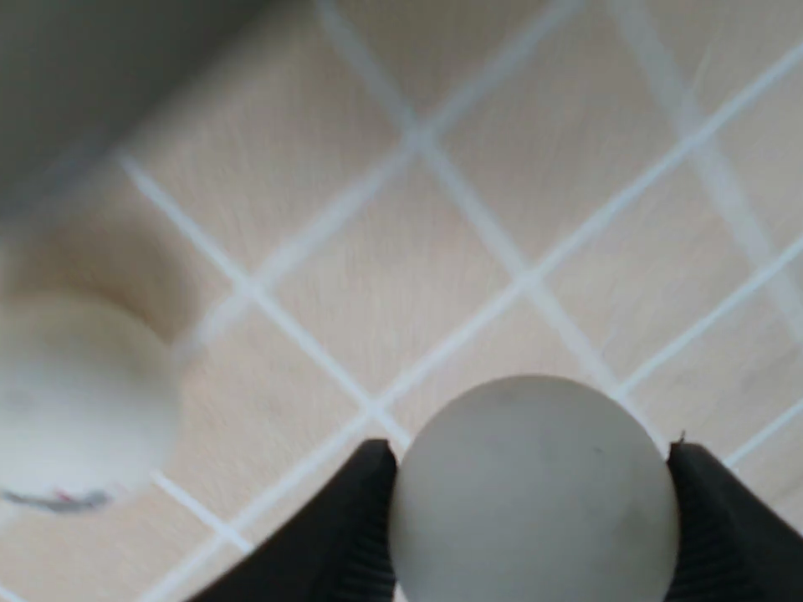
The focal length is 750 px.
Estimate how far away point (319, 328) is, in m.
0.178
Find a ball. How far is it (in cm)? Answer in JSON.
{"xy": [534, 512], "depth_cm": 8.8}
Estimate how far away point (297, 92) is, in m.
0.156
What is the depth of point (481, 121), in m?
0.166
